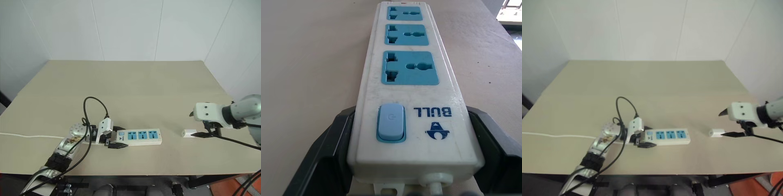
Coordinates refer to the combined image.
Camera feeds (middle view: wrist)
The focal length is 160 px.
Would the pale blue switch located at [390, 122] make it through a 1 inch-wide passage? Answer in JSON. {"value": true}
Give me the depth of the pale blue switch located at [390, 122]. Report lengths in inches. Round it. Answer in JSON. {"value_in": 3}
